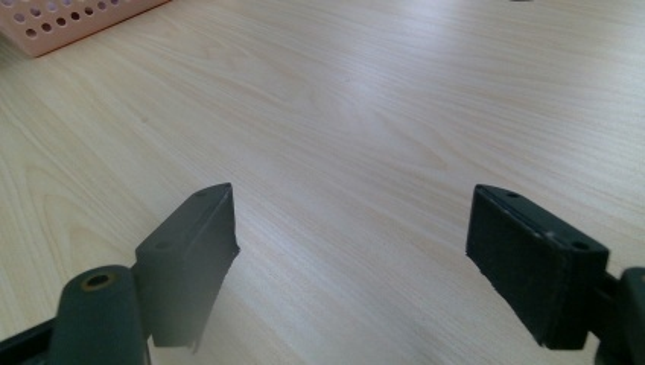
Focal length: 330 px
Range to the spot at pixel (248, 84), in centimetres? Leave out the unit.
27.7
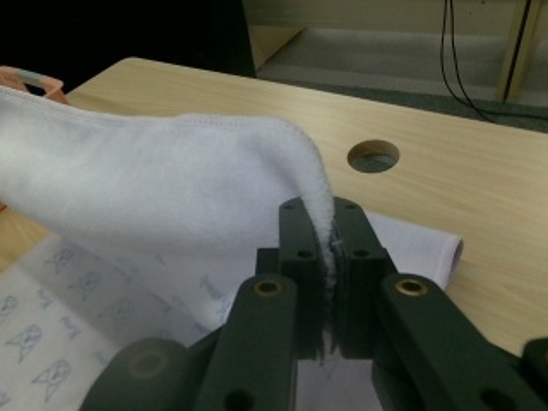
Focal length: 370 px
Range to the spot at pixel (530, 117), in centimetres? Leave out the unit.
123.3
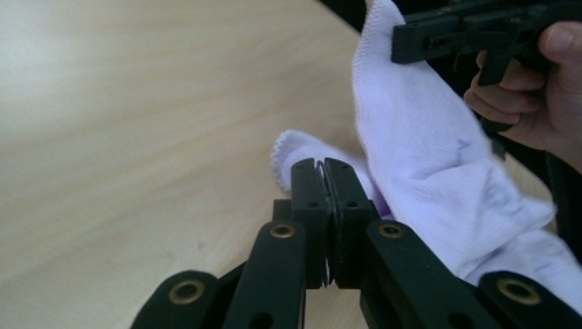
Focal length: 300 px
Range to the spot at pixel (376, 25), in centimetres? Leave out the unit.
17.1
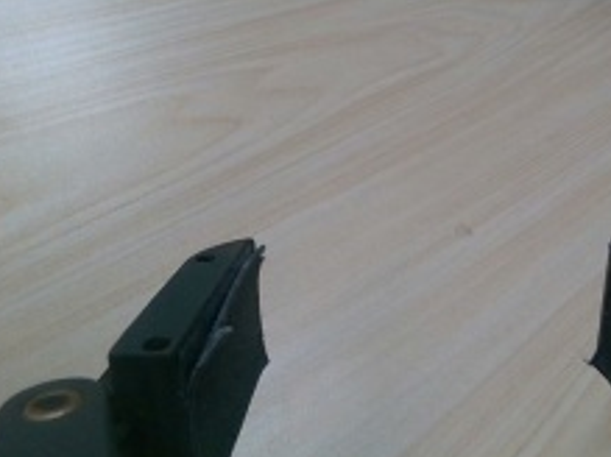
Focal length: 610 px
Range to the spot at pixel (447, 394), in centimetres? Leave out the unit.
17.4
